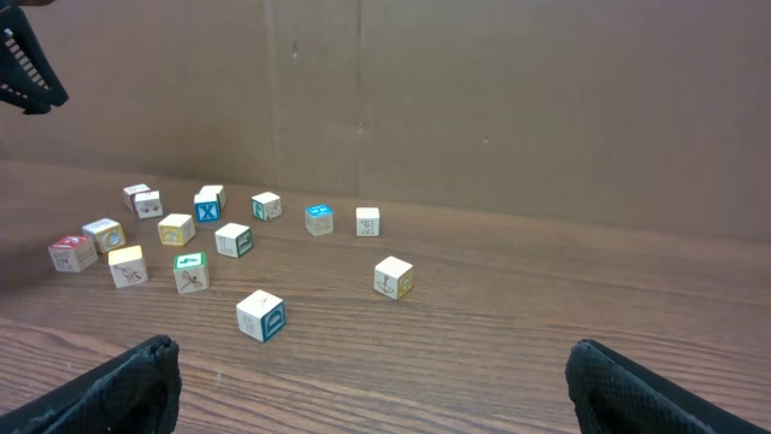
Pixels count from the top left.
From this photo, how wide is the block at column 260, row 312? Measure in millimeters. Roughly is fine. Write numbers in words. Forty-five millimetres.
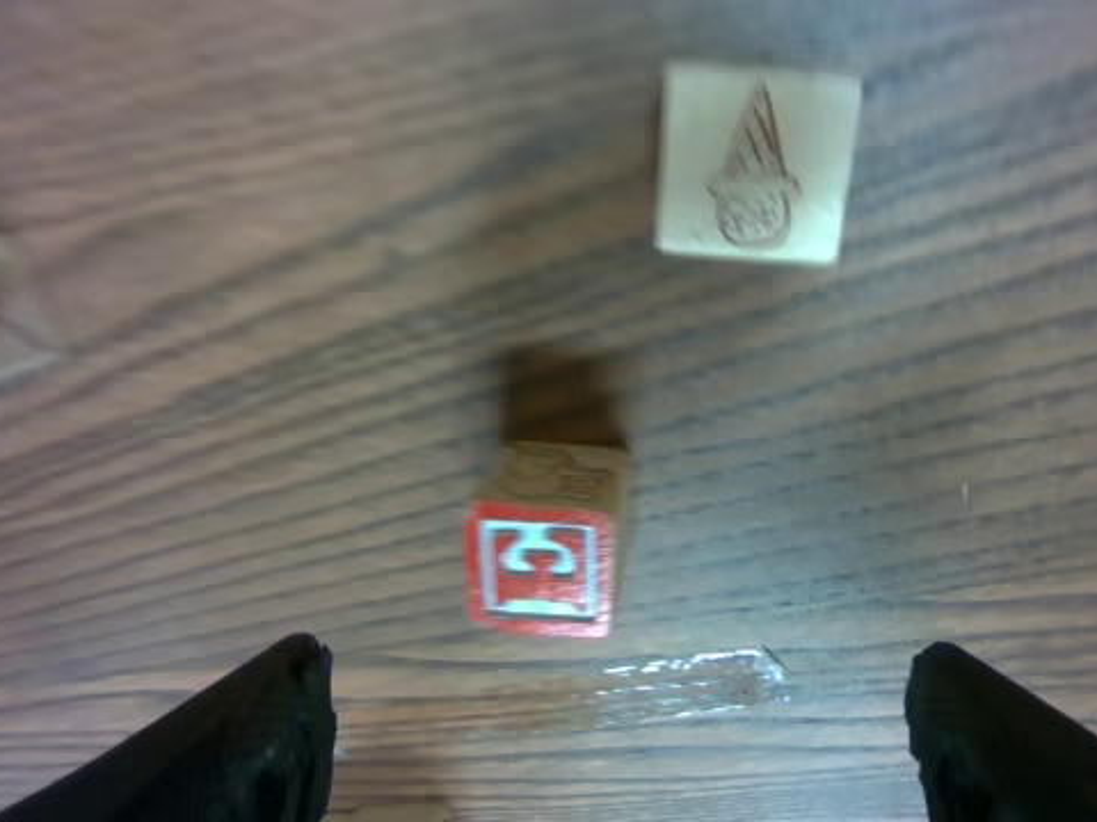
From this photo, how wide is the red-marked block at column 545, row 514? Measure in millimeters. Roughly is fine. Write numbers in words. Thirty millimetres.
